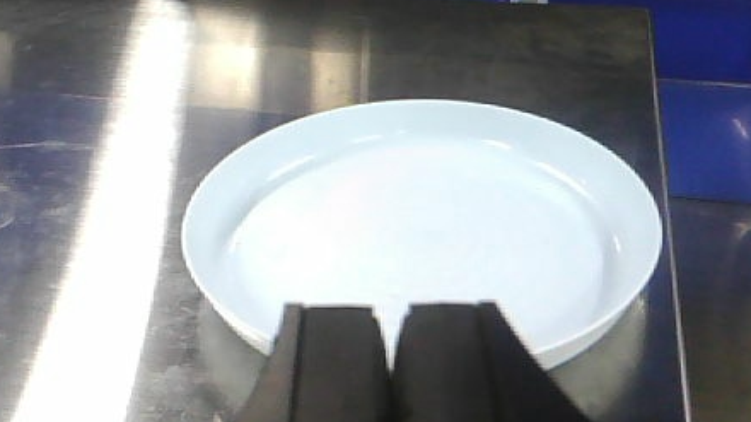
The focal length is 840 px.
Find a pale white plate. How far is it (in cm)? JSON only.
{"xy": [388, 205], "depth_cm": 36.8}
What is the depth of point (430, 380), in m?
0.094
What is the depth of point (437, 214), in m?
0.361
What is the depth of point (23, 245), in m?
0.356
